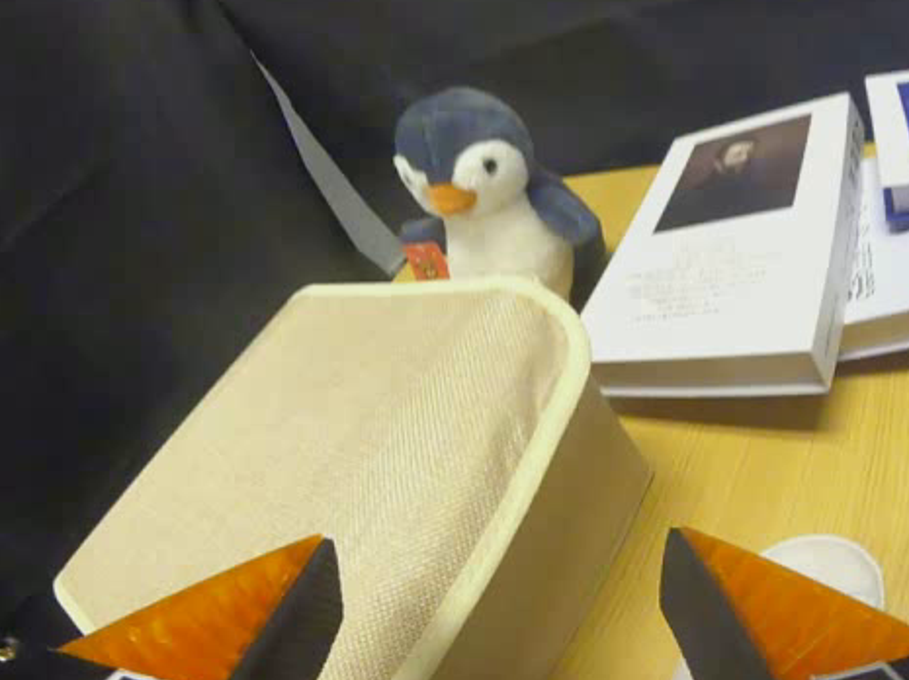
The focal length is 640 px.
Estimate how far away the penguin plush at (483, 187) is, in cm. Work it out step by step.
Physical size ≈ 14.7 cm
Edges: (396, 165), (595, 216)
Apparent size = √((595 - 396)² + (216 - 165)²) = 205 px
Depth = focal length · physical size / apparent size = 640 · 14.7 / 205 = 45.9 cm
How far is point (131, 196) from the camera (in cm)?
82.5
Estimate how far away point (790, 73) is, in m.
0.55
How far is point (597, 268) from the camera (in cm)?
52.7
